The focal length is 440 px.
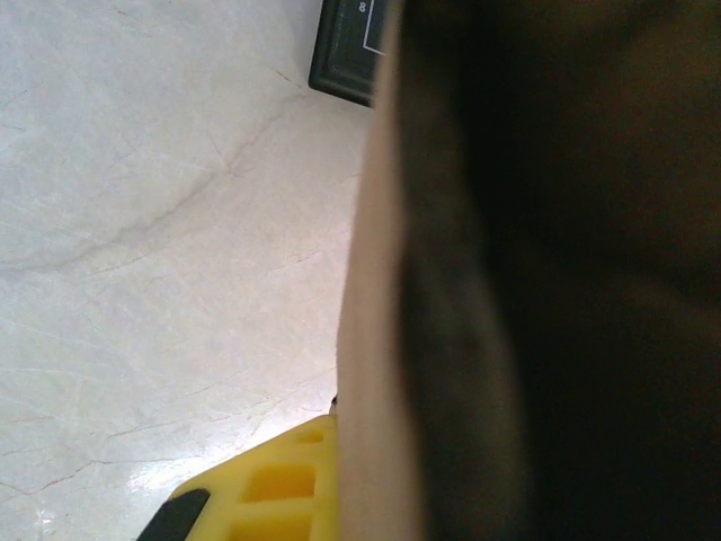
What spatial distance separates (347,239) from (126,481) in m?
0.204

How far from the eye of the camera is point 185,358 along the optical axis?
0.889ft

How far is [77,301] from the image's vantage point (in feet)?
0.800

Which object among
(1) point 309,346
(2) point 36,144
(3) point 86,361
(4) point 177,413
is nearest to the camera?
(2) point 36,144

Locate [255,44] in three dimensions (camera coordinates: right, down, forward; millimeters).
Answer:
(-59, -137, 264)

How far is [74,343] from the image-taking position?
24.6 cm

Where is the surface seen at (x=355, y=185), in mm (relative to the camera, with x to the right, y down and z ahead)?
(1, -59, 301)

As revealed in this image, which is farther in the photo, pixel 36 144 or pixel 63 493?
pixel 63 493

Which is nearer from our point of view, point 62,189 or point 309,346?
point 62,189

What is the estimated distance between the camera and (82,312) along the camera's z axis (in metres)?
0.246

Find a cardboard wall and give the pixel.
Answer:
(377, 316)

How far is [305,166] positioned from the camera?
0.286 metres

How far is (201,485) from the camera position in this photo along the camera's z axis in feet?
0.210

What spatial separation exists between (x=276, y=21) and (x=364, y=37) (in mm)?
60

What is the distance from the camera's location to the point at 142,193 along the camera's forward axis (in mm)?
250

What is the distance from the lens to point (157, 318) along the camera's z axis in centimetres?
26.2

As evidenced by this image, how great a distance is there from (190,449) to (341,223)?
0.175 metres

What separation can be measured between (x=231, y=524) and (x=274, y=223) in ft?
0.780
